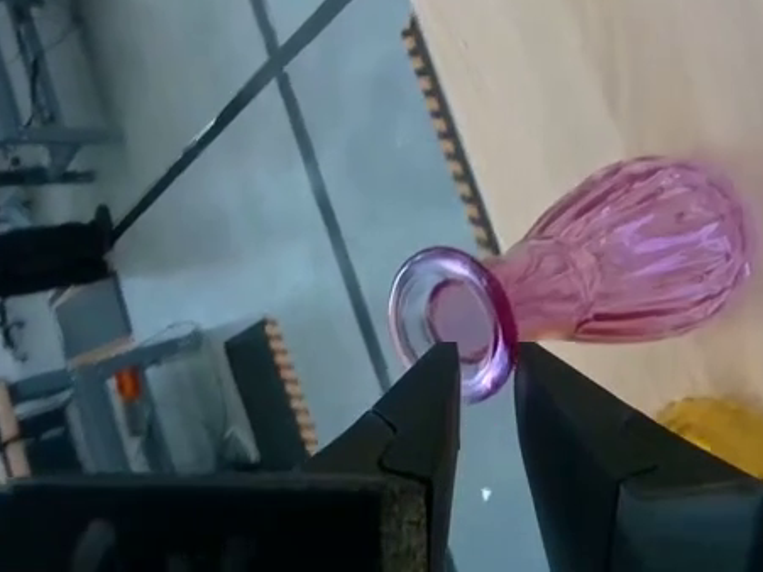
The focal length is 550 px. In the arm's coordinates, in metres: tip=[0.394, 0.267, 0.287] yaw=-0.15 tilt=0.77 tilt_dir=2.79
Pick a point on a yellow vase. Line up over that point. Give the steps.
Yellow vase: at (723, 425)
Going straight down, the gripper lands at: (698, 277)
Gap right in the picture ≈ 0.006 m
Gap up in the picture ≈ -0.063 m
Picture right, in the arm's axes = (cos(yaw), sin(yaw)) = (cos(-0.15), sin(-0.15)) = (0.989, -0.149)
Picture up, in the arm's axes = (-sin(yaw), cos(yaw)) = (0.149, 0.989)
Move = gap right × picture right + gap up × picture up = 0.006 × (0.989, -0.149) + (-0.063) × (0.149, 0.989) = (-0.003, -0.063) m
Target = tip + move = (0.394, 0.267) + (-0.003, -0.063) = (0.391, 0.204) m
Distance to move = √((-0.003)² + (-0.063)²) = 0.063 m
Lined up before moving (within 0.02 m)? 0.063 ≥ 0.02, so no
